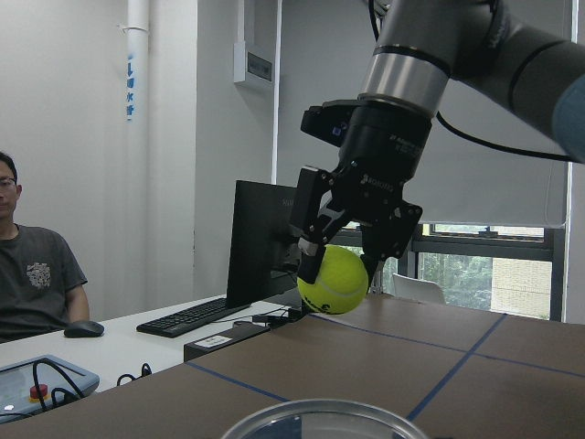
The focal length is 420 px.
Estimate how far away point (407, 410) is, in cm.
60.8
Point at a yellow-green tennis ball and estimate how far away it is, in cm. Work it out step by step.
Pixel: (338, 290)
Edge pixels: (312, 309), (358, 257)
Apparent size = sqrt((358 - 312)**2 + (309 - 257)**2) = 69 px
Physical size ~ 5.8 cm
Depth = focal length * physical size / apparent size = 420 * 5.8 / 69 = 35.3 cm
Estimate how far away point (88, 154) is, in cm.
255.9
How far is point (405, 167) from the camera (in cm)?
34.4
